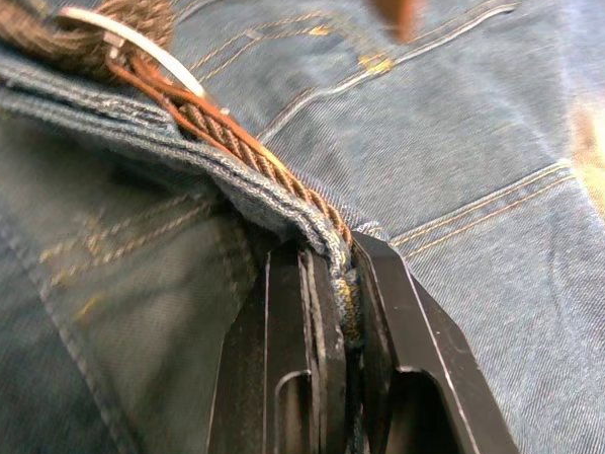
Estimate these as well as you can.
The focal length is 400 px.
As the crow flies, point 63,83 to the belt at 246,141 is 1.9 in.
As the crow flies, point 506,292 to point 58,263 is 4.9 in.
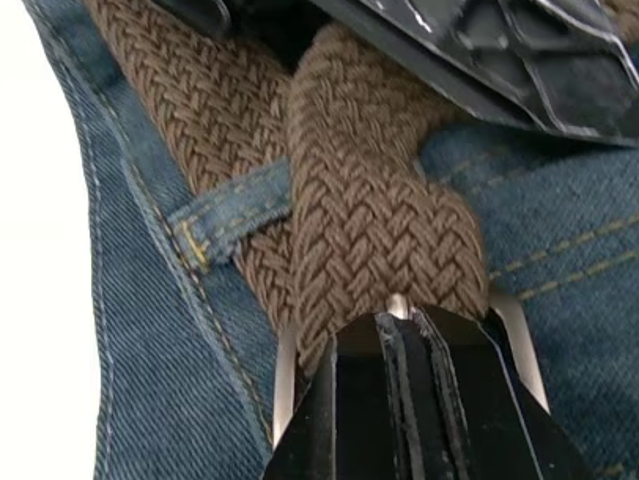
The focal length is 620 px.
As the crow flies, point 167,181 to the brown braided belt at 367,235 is 2.5 in.
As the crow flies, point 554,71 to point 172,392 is 3.6 in.
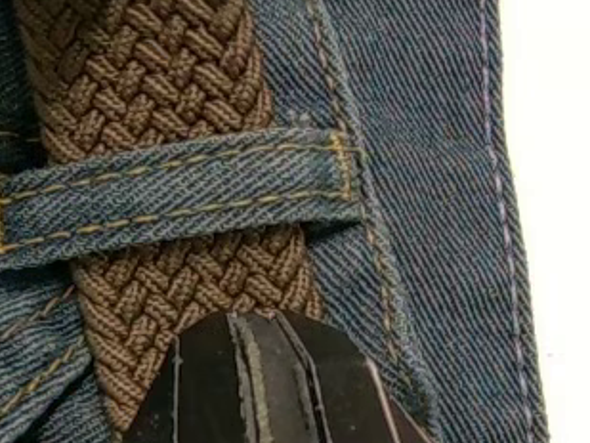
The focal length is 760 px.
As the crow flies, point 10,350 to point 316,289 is 1.6 in.
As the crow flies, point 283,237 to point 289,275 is 0.2 in.
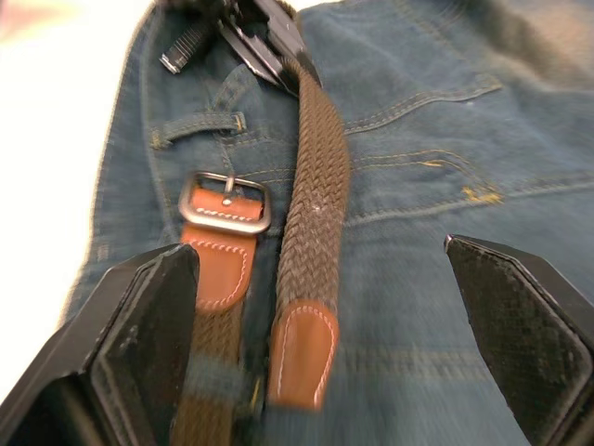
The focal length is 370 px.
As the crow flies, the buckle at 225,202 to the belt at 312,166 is 1.5 in.
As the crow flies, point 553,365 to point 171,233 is 5.3 in.
